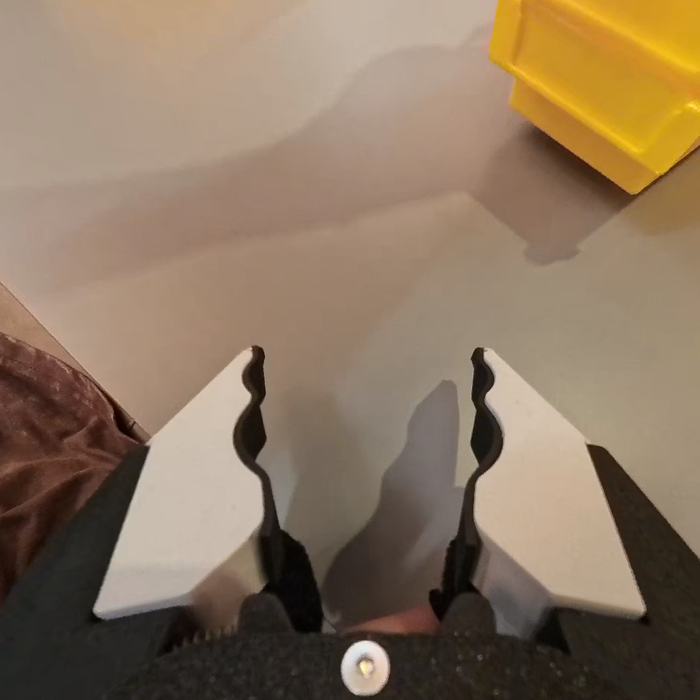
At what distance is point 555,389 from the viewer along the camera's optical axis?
0.16 m

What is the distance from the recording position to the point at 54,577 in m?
0.06

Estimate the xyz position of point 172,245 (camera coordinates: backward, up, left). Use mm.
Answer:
(-205, 48, 84)

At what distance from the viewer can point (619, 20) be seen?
14.9 cm

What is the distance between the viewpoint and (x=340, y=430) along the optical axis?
160 mm

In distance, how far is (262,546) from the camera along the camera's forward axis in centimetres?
6.8

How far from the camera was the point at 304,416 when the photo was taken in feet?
0.54

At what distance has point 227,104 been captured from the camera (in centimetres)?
24.7

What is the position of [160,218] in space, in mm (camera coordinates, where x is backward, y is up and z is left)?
(-212, 62, 92)

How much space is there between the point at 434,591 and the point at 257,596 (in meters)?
0.10

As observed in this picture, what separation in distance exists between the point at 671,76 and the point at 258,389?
0.18 m

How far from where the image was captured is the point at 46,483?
218 millimetres

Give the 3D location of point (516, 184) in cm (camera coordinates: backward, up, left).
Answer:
(-21.2, 8.3, -8.6)

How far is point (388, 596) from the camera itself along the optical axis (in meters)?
0.13

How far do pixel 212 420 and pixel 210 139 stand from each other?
192mm
